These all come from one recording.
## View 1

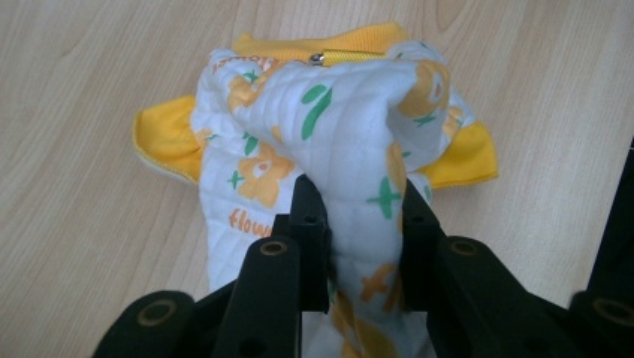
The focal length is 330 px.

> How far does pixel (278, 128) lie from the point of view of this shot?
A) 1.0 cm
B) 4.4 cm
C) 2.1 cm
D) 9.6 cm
D)
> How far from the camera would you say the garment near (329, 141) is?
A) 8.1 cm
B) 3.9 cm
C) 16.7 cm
A)
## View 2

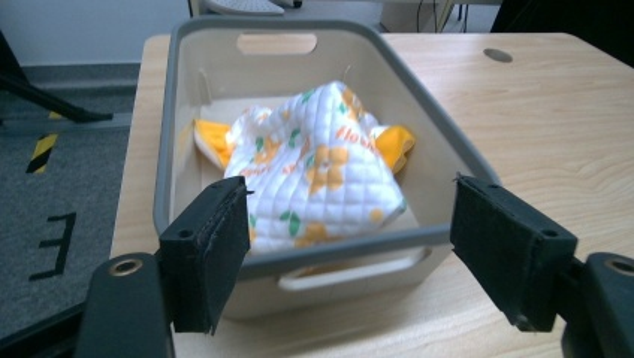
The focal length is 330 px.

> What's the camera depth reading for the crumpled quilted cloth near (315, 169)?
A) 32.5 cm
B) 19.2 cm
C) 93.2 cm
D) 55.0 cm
B)
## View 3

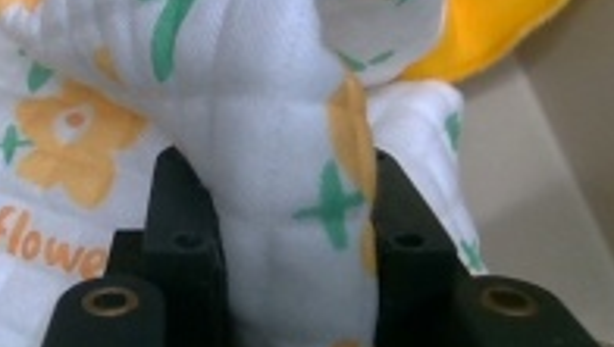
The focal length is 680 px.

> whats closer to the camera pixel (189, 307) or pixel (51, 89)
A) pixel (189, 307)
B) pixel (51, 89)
A)
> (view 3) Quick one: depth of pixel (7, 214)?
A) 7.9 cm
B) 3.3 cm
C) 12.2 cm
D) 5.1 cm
C)
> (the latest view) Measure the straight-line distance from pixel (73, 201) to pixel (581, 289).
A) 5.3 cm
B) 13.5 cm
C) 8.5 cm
B)
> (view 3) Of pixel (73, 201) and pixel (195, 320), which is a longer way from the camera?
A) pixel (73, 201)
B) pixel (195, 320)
A)
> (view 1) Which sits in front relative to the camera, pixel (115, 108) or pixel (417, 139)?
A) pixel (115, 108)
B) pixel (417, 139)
B)
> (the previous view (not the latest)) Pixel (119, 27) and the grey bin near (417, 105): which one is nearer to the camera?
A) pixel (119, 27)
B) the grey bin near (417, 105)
B)
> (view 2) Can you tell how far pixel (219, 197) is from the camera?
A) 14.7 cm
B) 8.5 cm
B)
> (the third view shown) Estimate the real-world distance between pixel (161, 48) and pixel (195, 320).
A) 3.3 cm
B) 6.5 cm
A)
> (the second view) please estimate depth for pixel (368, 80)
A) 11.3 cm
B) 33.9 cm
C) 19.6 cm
B)
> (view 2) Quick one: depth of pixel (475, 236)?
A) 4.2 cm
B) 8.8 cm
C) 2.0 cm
B)
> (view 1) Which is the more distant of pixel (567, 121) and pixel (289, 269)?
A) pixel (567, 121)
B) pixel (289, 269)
A)
